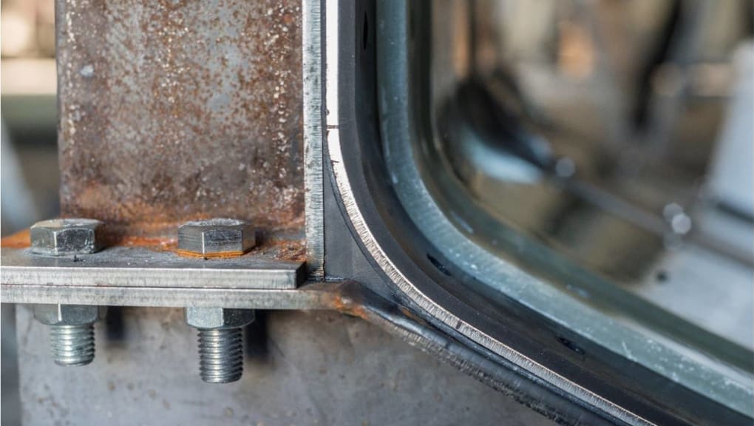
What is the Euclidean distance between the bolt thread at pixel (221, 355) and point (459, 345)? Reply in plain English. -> I'd say 6.8 centimetres.
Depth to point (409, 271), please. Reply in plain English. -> Roughly 29.1 centimetres.
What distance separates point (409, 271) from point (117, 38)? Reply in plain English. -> It comes to 11.0 centimetres.
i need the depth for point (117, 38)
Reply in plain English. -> I'd estimate 31.7 centimetres.
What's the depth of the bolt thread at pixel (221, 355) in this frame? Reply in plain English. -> The depth is 30.4 centimetres.
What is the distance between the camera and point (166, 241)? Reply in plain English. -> Its depth is about 32.2 centimetres.
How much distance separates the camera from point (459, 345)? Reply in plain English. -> That's 28.5 centimetres.
